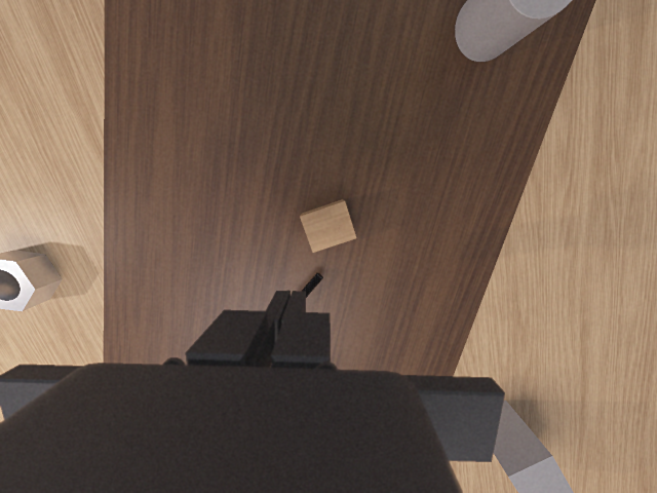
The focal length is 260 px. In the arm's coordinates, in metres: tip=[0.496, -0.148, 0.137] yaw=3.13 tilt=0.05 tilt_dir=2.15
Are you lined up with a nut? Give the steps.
Nut: pixel (30, 277)
Spot straight below the gripper: (300, 269)
Error right in the image ≈ -0.160 m
Error up in the image ≈ -0.003 m
Image right, in the arm's axes = (cos(yaw), sin(yaw)) = (cos(3.13), sin(3.13)) = (-1.000, 0.012)
Image up, in the arm's axes = (-sin(yaw), cos(yaw)) = (-0.012, -1.000)
Move = error right × image right + error up × image up = -0.160 × (-1.000, 0.012) + (-0.003) × (-0.012, -1.000) = (0.160, 0.001) m
Target = tip + move = (0.496, -0.148) + (0.160, 0.001) = (0.656, -0.147) m
Distance to move = √(0.160² + 0.001²) = 0.160 m
Lined up (within 0.02 m)? 0.160 ≥ 0.02, so no
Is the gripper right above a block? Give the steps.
Block: pixel (327, 226)
Spot straight below the gripper: (300, 269)
Error right in the image ≈ 0.017 m
Error up in the image ≈ 0.032 m
Image right, in the arm's axes = (cos(yaw), sin(yaw)) = (cos(3.13), sin(3.13)) = (-1.000, 0.012)
Image up, in the arm's axes = (-sin(yaw), cos(yaw)) = (-0.012, -1.000)
Move = error right × image right + error up × image up = 0.017 × (-1.000, 0.012) + 0.032 × (-0.012, -1.000) = (-0.017, -0.032) m
Target = tip + move = (0.496, -0.148) + (-0.017, -0.032) = (0.479, -0.180) m
Distance to move = √((-0.017)² + (-0.032)²) = 0.036 m
Lined up (within 0.02 m)? 0.036 ≥ 0.02, so no
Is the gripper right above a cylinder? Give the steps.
Cylinder: pixel (500, 25)
Spot straight below the gripper: (300, 269)
Error right in the image ≈ 0.092 m
Error up in the image ≈ 0.127 m
Image right, in the arm's axes = (cos(yaw), sin(yaw)) = (cos(3.13), sin(3.13)) = (-1.000, 0.012)
Image up, in the arm's axes = (-sin(yaw), cos(yaw)) = (-0.012, -1.000)
Move = error right × image right + error up × image up = 0.092 × (-1.000, 0.012) + 0.127 × (-0.012, -1.000) = (-0.094, -0.126) m
Target = tip + move = (0.496, -0.148) + (-0.094, -0.126) = (0.402, -0.274) m
Distance to move = √((-0.094)² + (-0.126)²) = 0.157 m
Lined up (within 0.02 m)? 0.157 ≥ 0.02, so no
